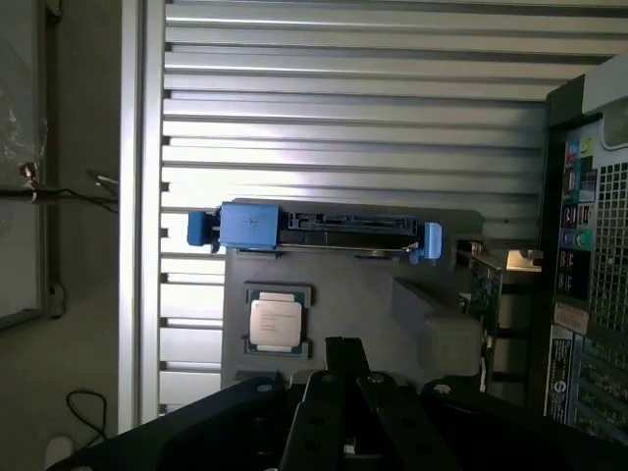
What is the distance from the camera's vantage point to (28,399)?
49.22 inches

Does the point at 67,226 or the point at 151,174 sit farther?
the point at 67,226

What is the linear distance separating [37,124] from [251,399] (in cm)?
131.2

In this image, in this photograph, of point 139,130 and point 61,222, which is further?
point 61,222

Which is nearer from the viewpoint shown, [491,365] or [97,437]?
[491,365]

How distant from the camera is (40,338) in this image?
123.3 cm

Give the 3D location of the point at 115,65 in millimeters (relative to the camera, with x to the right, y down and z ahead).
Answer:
(-612, -542, 1183)

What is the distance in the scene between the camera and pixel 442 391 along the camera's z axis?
4.05 inches

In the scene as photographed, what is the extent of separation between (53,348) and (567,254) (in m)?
1.44

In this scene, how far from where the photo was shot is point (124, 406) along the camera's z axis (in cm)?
34.7

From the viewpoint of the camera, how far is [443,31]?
32.7 centimetres

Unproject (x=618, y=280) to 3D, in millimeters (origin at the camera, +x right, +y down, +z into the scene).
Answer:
(200, 26, 249)

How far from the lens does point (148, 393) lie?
347 millimetres

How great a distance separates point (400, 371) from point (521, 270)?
16.0 centimetres

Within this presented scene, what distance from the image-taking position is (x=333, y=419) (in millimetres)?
85

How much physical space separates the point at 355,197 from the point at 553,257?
171mm

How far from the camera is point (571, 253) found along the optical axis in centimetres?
29.8

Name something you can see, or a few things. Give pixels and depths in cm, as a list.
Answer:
- processor chip [274, 322]: 31.8 cm
- blue-framed hard drive [314, 226]: 18.1 cm
